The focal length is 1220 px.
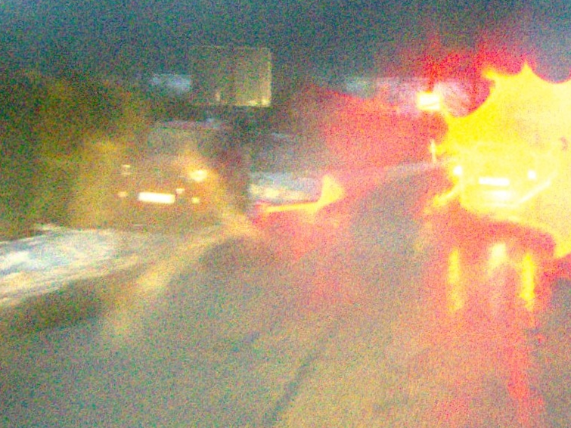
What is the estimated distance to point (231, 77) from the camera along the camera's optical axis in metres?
27.9

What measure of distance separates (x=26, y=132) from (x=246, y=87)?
11.9m

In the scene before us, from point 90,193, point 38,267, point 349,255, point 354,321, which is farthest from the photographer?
point 90,193

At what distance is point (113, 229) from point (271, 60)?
1091 cm

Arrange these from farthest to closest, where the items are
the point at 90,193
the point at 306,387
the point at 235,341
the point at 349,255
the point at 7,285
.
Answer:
the point at 90,193 → the point at 349,255 → the point at 7,285 → the point at 235,341 → the point at 306,387

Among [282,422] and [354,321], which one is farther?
[354,321]

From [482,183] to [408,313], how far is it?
1011cm

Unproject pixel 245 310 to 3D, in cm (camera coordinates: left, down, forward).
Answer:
(33, 79, 1065)

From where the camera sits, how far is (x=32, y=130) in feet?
53.9

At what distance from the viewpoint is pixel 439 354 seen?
8697mm

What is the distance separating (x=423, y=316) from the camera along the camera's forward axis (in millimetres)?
10588

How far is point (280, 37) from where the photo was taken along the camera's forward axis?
90.8 feet

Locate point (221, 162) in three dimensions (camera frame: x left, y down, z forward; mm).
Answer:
(1017, -806, 20207)

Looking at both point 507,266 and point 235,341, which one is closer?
point 235,341

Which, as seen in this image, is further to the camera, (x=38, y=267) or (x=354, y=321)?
(x=38, y=267)

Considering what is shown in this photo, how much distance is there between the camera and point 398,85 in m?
48.6

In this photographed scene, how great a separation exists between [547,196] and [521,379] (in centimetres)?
1263

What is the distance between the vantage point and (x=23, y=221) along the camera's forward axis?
16.9 metres

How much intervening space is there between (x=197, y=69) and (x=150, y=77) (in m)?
5.07

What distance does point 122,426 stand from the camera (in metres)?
6.55

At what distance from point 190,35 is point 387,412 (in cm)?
2133

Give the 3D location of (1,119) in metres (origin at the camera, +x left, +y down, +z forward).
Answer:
(3.50, -1.13, 15.79)

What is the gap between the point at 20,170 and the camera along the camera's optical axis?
1650 centimetres
